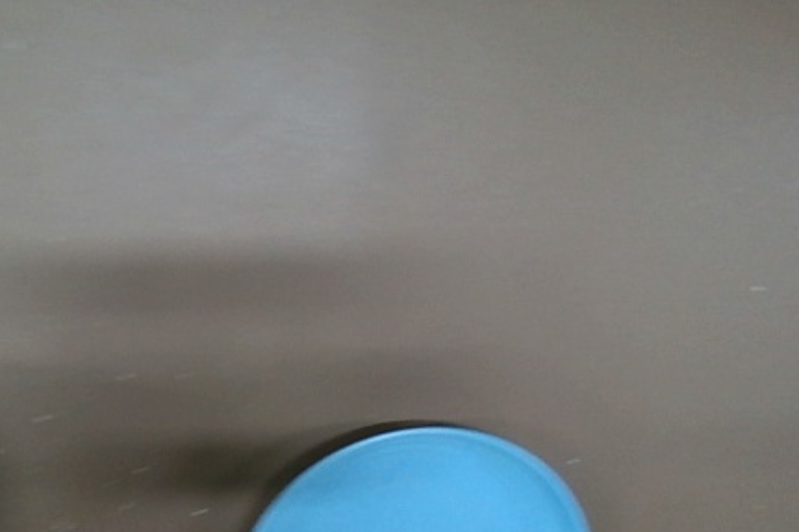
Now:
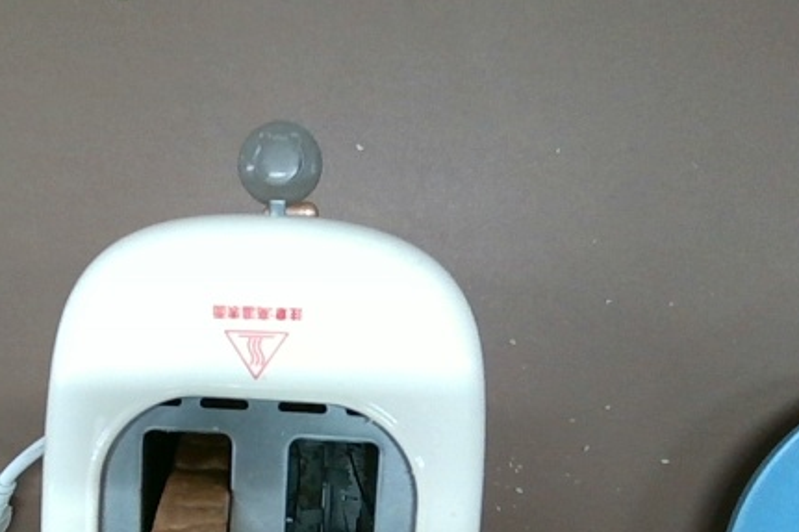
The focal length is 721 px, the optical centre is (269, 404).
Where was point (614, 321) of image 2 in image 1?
[136, 393]
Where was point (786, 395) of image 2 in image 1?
[300, 446]
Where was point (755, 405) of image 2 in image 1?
[274, 456]
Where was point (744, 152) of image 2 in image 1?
[233, 234]
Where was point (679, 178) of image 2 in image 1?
[176, 260]
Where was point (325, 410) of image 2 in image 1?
out of view
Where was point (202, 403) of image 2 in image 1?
out of view
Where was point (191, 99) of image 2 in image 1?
out of view
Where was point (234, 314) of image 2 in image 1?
out of view
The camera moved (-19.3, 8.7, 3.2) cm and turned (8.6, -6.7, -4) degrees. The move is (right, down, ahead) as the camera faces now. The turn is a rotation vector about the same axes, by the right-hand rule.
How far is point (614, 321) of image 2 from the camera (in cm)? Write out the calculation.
In image 1: (136, 393)
Lens distortion: small
With the camera's turn undone = (136, 393) rotated by (-8.6, 6.7, 4) degrees = (218, 495)
Disparity in x = 218 - 614 = -396 px
Pixels from centre = 218 - 269 = -51 px
Depth = (focal length * move right - pixels from centre * move ahead) / disparity = (721 * (-19.3) - (-51) * 3.2) / (-396) = (-13915.3 - (-163.2)) / (-396) = -13752.1 / (-396) = 34.7 cm
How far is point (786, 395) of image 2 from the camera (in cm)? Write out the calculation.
In image 1: (300, 446)
Lens distortion: small
With the camera's turn undone = (300, 446) rotated by (-8.6, 6.7, 4) degrees = (380, 563)
Disparity in x = 380 - 786 = -406 px
Pixels from centre = 380 - 269 = 111 px
Depth = (focal length * move right - pixels from centre * move ahead) / disparity = (721 * (-19.3) - 111 * 3.2) / (-406) = (-13915.3 - 355.2) / (-406) = -14270.5 / (-406) = 35.1 cm
